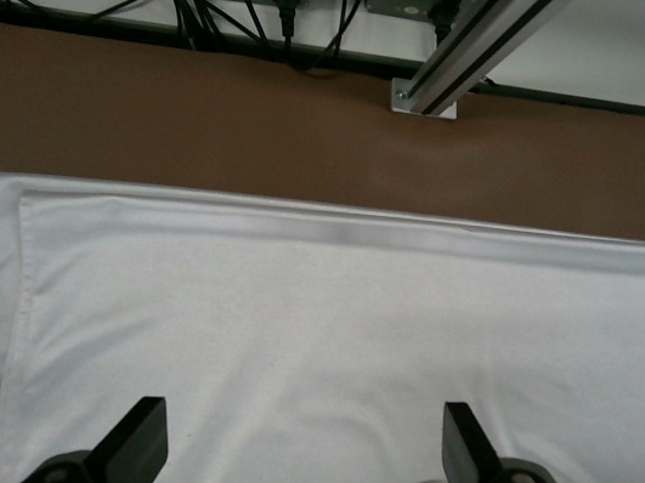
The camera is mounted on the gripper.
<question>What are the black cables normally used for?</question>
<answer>Carrying power or data</answer>
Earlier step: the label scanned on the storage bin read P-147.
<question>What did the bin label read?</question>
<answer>P-147</answer>
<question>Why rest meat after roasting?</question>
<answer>Resting helps the meat keep its juices when it is cut.</answer>
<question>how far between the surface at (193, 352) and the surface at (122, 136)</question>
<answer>23.0 cm or so.</answer>
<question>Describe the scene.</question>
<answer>A white cloth covers the lower part of the view, with a brown surface beyond it. Two dark gripper fingers show at the bottom edge. Black cables and a metal bar are at the top.</answer>
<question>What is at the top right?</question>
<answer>It is a silver metal bar with a bracket at its end.</answer>
